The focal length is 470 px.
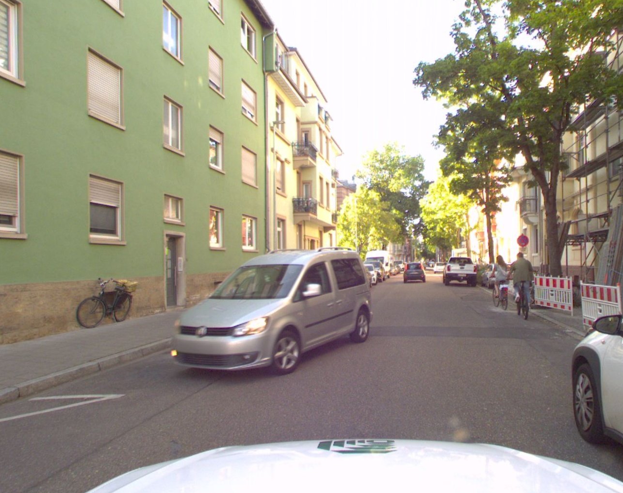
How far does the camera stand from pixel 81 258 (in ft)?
37.1

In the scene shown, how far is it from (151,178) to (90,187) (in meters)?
2.41

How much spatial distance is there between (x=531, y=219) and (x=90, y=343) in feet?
87.6

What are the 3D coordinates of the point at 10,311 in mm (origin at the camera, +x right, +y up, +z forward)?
(-5615, -1222, 9365)

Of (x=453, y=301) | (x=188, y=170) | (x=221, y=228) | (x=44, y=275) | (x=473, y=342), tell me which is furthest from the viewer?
(x=221, y=228)

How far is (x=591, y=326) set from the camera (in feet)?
10.9

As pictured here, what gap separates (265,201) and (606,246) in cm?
1562

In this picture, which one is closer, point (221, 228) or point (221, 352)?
point (221, 352)

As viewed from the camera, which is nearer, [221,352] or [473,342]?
[221,352]

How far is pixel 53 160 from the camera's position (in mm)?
10620

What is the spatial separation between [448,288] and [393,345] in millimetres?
18348

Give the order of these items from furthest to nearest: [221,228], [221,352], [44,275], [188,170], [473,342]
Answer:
[221,228]
[188,170]
[44,275]
[473,342]
[221,352]

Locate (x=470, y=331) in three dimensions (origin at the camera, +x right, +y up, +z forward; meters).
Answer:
(3.53, -1.84, 10.03)

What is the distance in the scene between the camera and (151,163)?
557 inches

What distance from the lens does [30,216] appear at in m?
9.95

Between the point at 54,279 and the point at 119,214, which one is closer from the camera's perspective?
the point at 54,279

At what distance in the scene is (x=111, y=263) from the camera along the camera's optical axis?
40.4 feet

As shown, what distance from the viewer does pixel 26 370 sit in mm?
7311

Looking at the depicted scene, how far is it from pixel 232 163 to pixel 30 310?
11350mm

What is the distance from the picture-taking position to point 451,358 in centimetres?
710

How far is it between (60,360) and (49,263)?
320 cm

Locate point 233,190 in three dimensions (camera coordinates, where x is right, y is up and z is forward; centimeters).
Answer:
(-314, 226, 1991)

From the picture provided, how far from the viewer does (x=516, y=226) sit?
1411 inches
